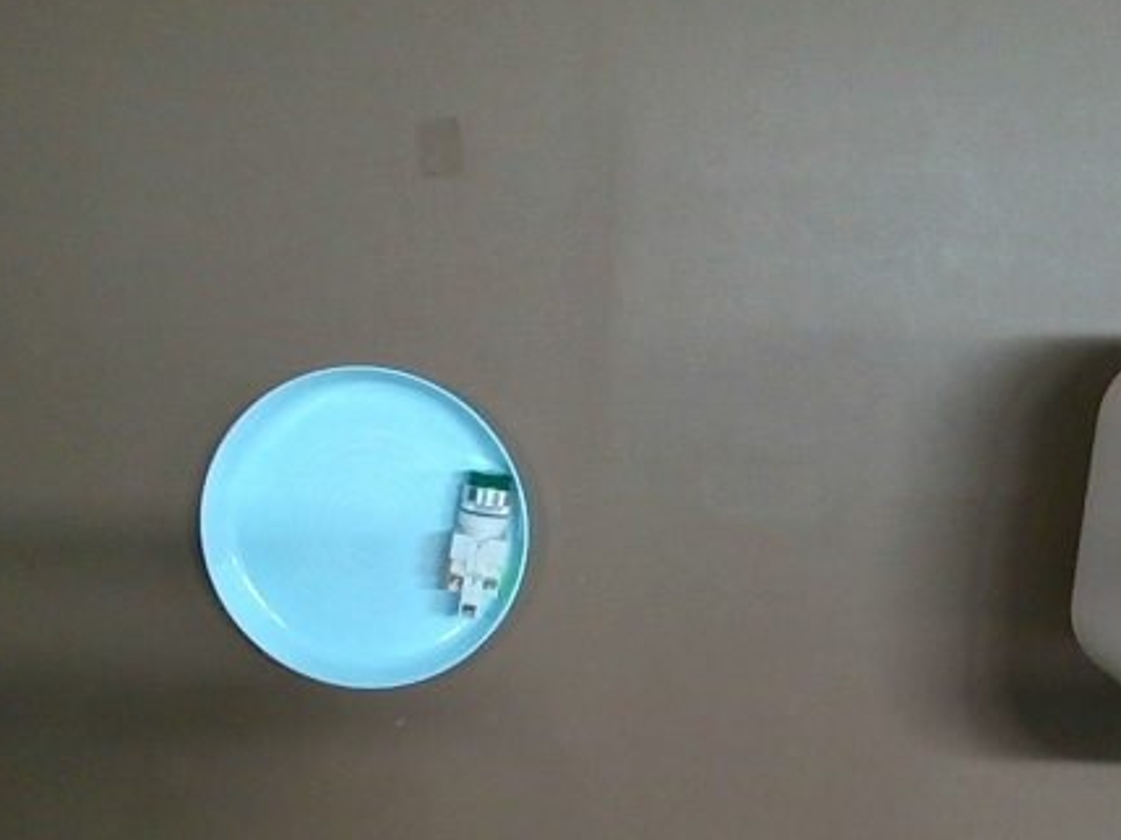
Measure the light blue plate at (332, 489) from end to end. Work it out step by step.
Real size ≈ 18.6 cm
Opposite edges: (202, 528), (527, 528)
Size in the image = 527 - 202 = 325 px
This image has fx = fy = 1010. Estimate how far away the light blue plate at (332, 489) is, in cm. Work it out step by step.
Distance = focal length * real size / size in the image = 1010 * 18.6 / 325 = 57.8 cm
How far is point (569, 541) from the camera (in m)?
0.59
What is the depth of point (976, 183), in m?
0.56
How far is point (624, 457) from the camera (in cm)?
58.3
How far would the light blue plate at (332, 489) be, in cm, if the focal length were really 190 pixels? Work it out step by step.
Distance = focal length * real size / size in the image = 190 * 18.6 / 325 = 10.9 cm
